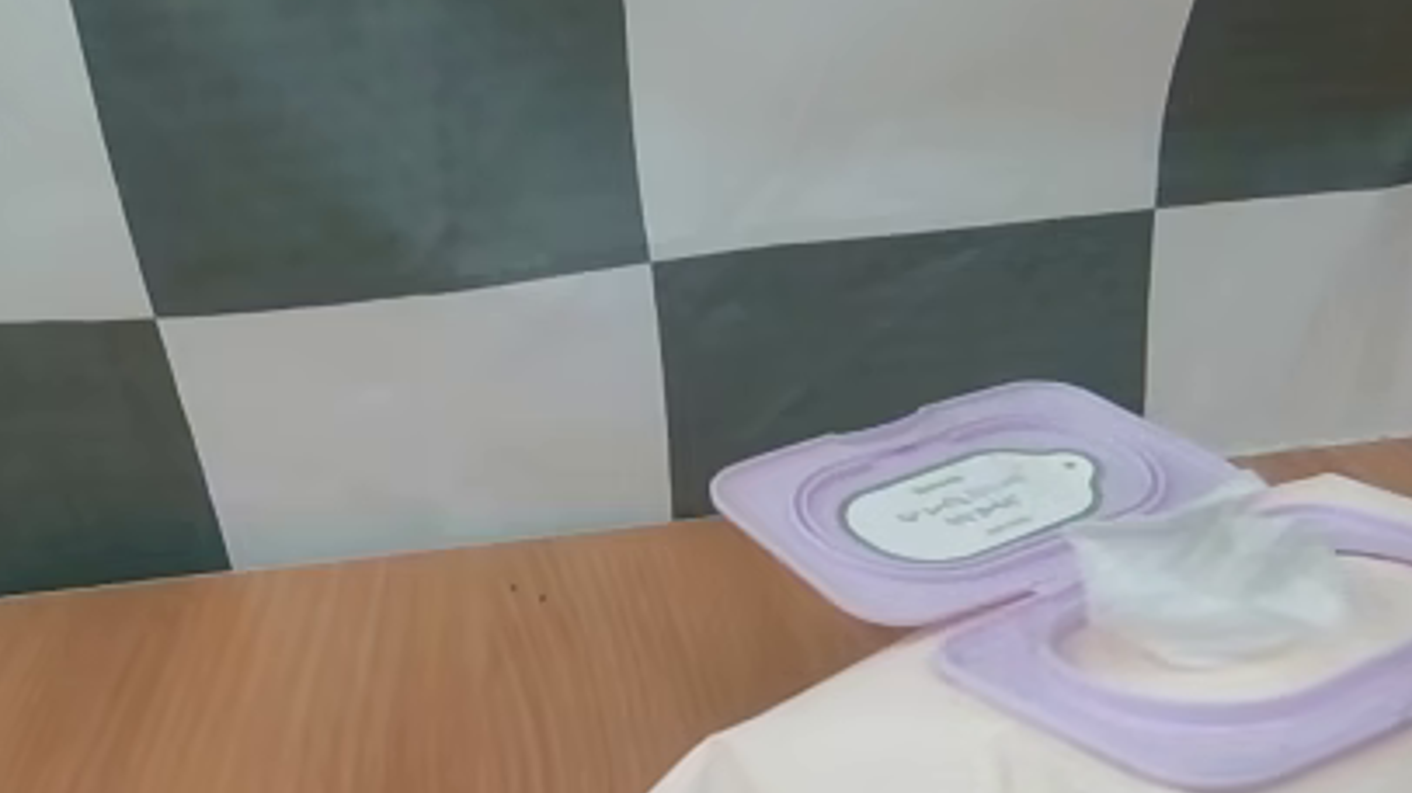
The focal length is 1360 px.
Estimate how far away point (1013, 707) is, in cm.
22.9
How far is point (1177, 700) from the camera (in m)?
0.222
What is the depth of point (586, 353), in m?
0.427
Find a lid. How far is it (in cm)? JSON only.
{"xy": [930, 516], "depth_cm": 29.4}
